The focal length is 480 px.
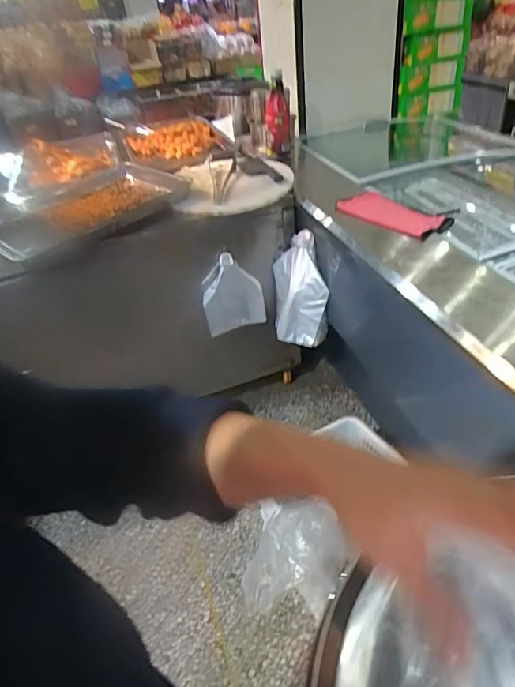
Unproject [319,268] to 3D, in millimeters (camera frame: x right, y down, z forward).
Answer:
(189, -230, 1459)

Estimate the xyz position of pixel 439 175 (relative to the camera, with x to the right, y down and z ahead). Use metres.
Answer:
(0.774, -0.714, 2.031)

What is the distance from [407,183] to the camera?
2175mm

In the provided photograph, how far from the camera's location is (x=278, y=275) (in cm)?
158.5

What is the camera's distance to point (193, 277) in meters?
1.533

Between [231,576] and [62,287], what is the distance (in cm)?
99.4

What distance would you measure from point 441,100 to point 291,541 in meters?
2.119

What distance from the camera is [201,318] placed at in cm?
158.1

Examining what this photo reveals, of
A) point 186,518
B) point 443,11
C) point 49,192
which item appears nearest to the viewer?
point 186,518

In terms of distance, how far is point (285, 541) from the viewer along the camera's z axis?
42.76 inches

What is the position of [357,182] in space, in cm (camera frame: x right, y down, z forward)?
(32.6, -52.4, 155.7)

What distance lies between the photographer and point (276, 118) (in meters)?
1.754

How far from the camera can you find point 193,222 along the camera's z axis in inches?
57.56

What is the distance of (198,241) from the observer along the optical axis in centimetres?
148.1

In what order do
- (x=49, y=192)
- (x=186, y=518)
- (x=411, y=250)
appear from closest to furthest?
(x=411, y=250)
(x=186, y=518)
(x=49, y=192)

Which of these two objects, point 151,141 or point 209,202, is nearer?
point 209,202

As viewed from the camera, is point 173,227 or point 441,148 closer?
point 173,227

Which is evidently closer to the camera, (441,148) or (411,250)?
(411,250)

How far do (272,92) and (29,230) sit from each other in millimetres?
965

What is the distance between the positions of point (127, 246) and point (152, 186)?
27.8 centimetres

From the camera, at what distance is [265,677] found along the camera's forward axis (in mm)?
1209

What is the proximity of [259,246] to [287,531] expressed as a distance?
34.74 inches

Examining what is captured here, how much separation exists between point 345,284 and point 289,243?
0.246m
